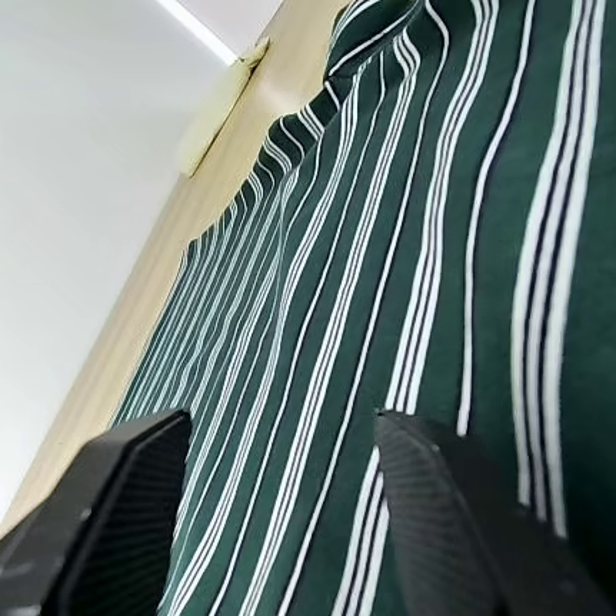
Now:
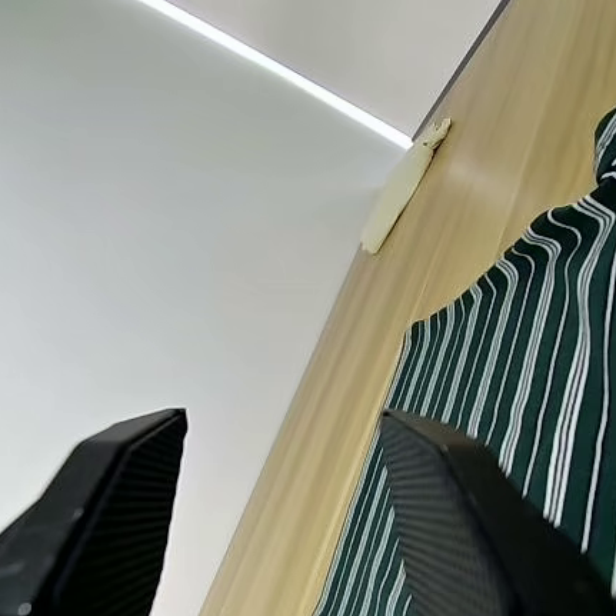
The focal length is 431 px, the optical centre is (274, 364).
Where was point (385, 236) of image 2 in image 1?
[200, 158]
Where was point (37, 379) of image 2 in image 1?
out of view
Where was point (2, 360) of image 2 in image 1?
out of view
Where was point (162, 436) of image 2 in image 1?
on the gripper
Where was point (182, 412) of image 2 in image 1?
on the gripper
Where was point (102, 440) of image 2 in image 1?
on the gripper
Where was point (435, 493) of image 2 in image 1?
on the gripper
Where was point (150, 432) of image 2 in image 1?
on the gripper
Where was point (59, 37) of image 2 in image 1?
out of view
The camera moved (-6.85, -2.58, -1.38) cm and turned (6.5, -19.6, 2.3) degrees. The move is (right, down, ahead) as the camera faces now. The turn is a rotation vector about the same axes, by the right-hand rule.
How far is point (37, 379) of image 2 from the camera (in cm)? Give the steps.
In image 1: out of view, so can't triangulate
Depth ≈ 63.3 cm
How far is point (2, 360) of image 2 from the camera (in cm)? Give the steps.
In image 1: out of view, so can't triangulate
Depth ≈ 62.7 cm
